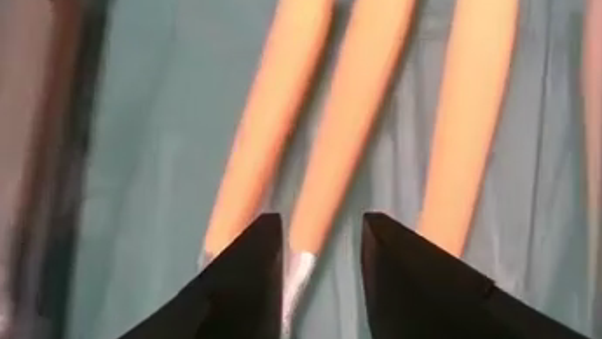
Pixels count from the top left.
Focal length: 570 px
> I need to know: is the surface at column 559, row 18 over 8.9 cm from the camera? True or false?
true
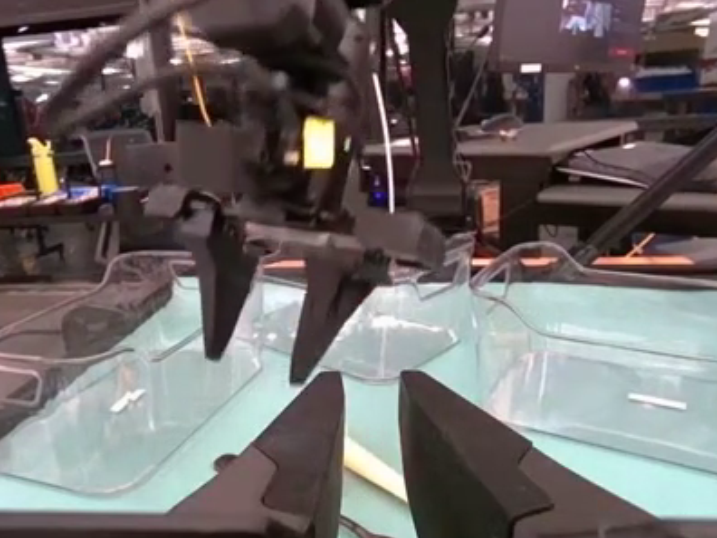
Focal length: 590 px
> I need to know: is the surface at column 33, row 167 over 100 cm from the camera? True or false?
true
